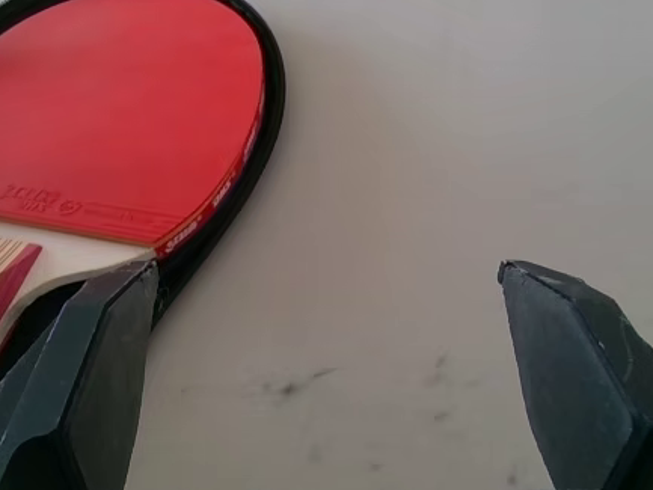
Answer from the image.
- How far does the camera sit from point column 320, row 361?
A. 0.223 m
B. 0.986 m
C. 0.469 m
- A
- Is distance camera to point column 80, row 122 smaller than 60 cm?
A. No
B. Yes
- B
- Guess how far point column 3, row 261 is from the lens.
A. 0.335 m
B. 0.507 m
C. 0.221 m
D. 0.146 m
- C
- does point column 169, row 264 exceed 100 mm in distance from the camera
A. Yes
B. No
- A
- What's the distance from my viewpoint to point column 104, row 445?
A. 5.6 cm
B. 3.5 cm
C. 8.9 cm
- C
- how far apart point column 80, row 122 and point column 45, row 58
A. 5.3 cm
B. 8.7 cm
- A
